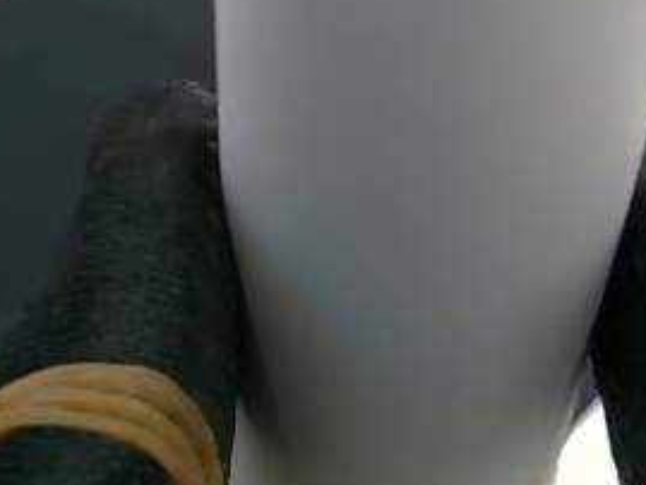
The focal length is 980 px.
Point <260, 327>: more than 5.7 inches from the lens or not?
Nope.

What depth does the camera see point <354, 452> at? Use inches.
Roughly 3.2 inches.

Estimate the real-world distance between point <517, 399> and point <260, 327>. Use inches.
Roughly 0.8 inches.

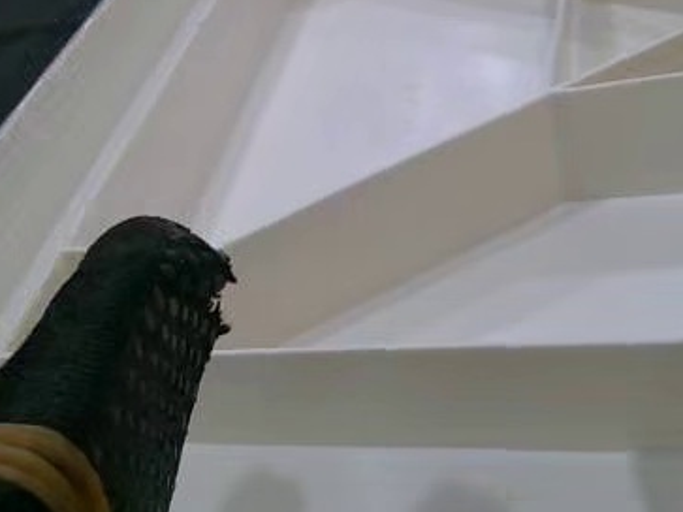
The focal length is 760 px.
Point <151, 192>: more than 20 inches from the lens or not?
Nope.

What depth does the camera see point <245, 89> at? Use inches.
Roughly 11.3 inches.

Estimate the real-world distance between point <142, 123> and point <475, 480>. Use inches.
Roughly 6.1 inches.

